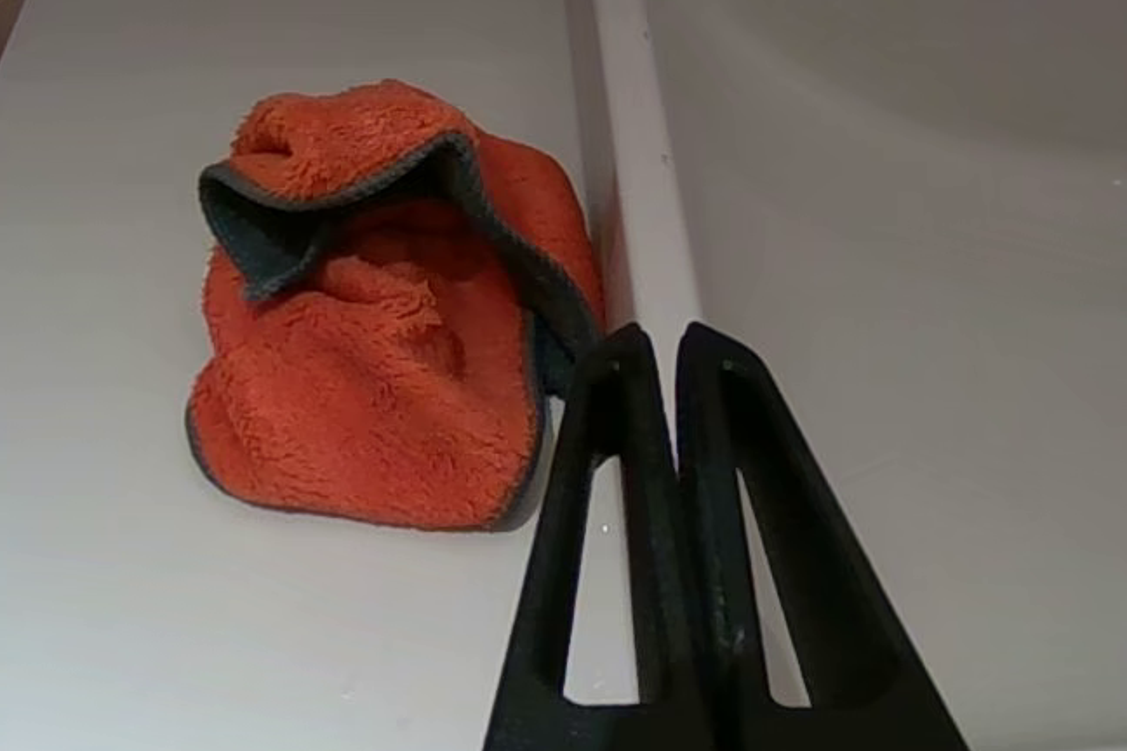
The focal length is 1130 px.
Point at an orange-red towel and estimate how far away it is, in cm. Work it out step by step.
Position in the image: (404, 287)
Opposite edges: (386, 522), (409, 85)
Size in pixels = sqrt((409 - 386)^2 + (522 - 85)^2) = 438 px
Physical size ≈ 10.7 cm
Distance = focal length * physical size / size in pixels = 1130 * 10.7 / 438 = 27.6 cm
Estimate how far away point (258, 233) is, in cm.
29.2
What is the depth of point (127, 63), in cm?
40.9
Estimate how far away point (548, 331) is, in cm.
30.1
